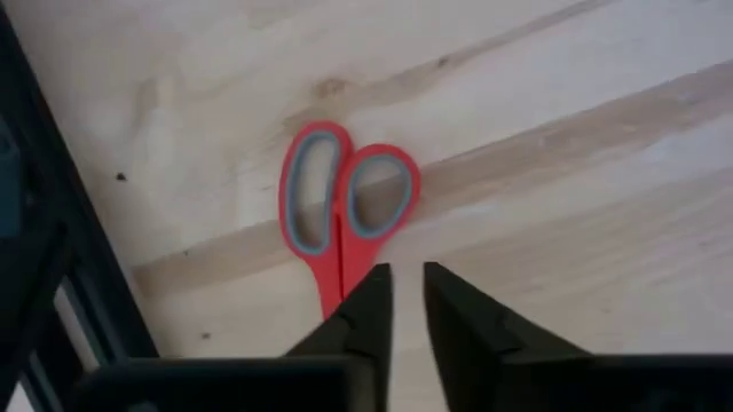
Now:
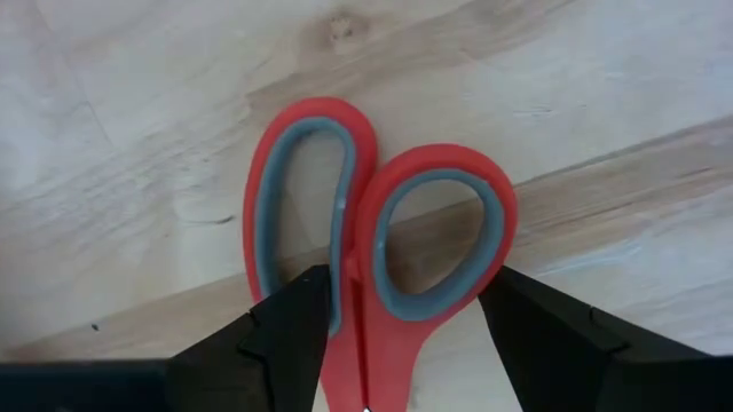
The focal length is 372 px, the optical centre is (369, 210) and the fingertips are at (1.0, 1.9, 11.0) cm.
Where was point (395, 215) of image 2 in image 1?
[359, 182]
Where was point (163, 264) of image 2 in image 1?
[230, 213]
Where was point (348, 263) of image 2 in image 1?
[334, 207]
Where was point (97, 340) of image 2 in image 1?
[186, 261]
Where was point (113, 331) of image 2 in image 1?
[197, 255]
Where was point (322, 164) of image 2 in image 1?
[321, 154]
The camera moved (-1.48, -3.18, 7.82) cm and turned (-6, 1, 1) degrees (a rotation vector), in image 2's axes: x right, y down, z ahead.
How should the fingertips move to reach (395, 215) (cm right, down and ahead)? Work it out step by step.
Same point in image 1: (359, 182)
Lens distortion: small
Corrected for the turn = (359, 182) rotated by (6, -1, -1) degrees = (351, 143)
Disparity in y = 143 − 215 = -72 px
Pixels from centre = 143 − 210 = -67 px
Depth = (focal length × move down − pixels from centre × move ahead) / disparity = (372 × (-3.18) − (-67) × 7.82) / (-72) = (-1182.96 − (-523.94)) / (-72) = -659.02 / (-72) = 9.2 cm
Right of the camera = (x − centre x) × depth / focal length = (395 − 369) × 9.2 / 372 = 0.6 cm
Down from the camera = (y − centre y) × depth / focal length = (215 − 210) × 9.2 / 372 = 0.1 cm
Offset = (right, down, depth) − fingertips = (0.6, 0.1, 9.2) − (1.0, 1.9, 11.0) = (-0.4, -1.8, -1.8) cm
Between the fingers? no
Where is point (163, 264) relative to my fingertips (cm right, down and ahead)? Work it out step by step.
Same point in image 1: (230, 213)
Lens distortion: small
Corrected for the turn = (230, 213) rotated by (6, -1, -1) degrees = (222, 176)
Disparity in y = 176 − 264 = -88 px
Pixels from centre = 176 − 210 = -34 px
Depth = (focal length × move down − pixels from centre × move ahead) / disparity = (372 × (-3.18) − (-34) × 7.82) / (-88) = (-1182.96 − (-265.88)) / (-88) = -917.08 / (-88) = 10.4 cm
Right of the camera = (x − centre x) × depth / focal length = (163 − 369) × 10.4 / 372 = -5.8 cm
Down from the camera = (y − centre y) × depth / focal length = (264 − 210) × 10.4 / 372 = 1.5 cm
Offset = (right, down, depth) − fingertips = (-5.8, 1.5, 10.4) − (1.0, 1.9, 11.0) = (-6.8, -0.4, -0.6) cm
Between the fingers? no
